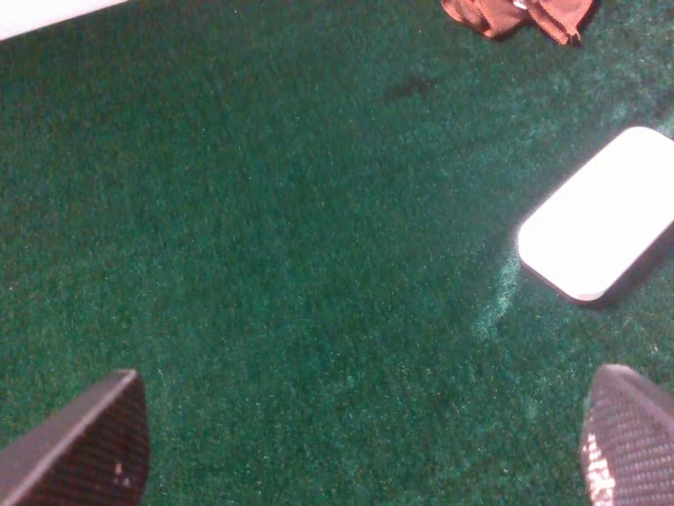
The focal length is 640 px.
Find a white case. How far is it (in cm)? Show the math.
Pixel: (598, 213)
Edges: (573, 176), (646, 249)
Apparent size = √((646 − 573)² + (249 − 176)²) = 103 px
Actual size ≈ 6.3 cm
Depth = focal length × actual size / apparent size = 640 × 6.3 / 103 = 39.1 cm
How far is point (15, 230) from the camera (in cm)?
46.9
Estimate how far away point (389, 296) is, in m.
0.407
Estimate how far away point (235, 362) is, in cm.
39.5
